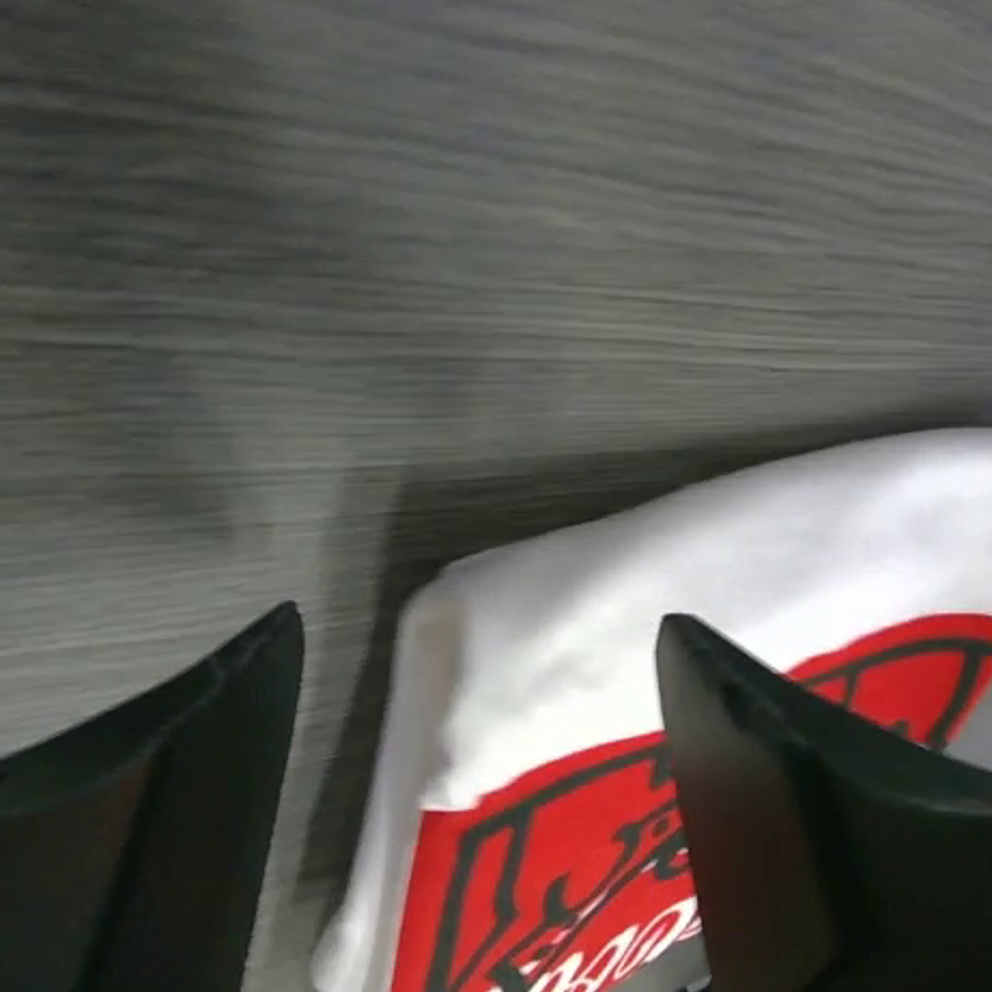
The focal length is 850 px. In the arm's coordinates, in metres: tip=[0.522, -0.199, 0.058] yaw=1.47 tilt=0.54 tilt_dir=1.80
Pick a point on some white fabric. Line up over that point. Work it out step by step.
White fabric: pixel (808, 554)
Spot straight below the gripper: (400, 495)
Error right in the picture ≈ 0.097 m
Error up in the picture ≈ -0.037 m
Picture right, in the arm's axes = (cos(yaw), sin(yaw)) = (cos(1.47), sin(1.47)) = (0.101, 0.995)
Picture up, in the arm's axes = (-sin(yaw), cos(yaw)) = (-0.995, 0.101)
Move = error right × picture right + error up × picture up = 0.097 × (0.101, 0.995) + (-0.037) × (-0.995, 0.101) = (0.047, 0.093) m
Target = tip + move = (0.522, -0.199) + (0.047, 0.093) = (0.569, -0.106) m
Length of the move = √(0.047² + 0.093²) = 0.104 m
Already lined up (within 0.02 m)? 0.104 ≥ 0.02, so no
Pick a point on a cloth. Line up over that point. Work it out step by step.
Cloth: pixel (883, 567)
Spot straight below the gripper: (400, 495)
Error right in the picture ≈ 0.127 m
Error up in the picture ≈ -0.052 m
Picture right, in the arm's axes = (cos(yaw), sin(yaw)) = (cos(1.47), sin(1.47)) = (0.101, 0.995)
Picture up, in the arm's axes = (-sin(yaw), cos(yaw)) = (-0.995, 0.101)
Move = error right × picture right + error up × picture up = 0.127 × (0.101, 0.995) + (-0.052) × (-0.995, 0.101) = (0.065, 0.121) m
Target = tip + move = (0.522, -0.199) + (0.065, 0.121) = (0.587, -0.078) m
Length of the move = √(0.065² + 0.121²) = 0.137 m
Already lined up (within 0.02 m)? 0.137 ≥ 0.02, so no
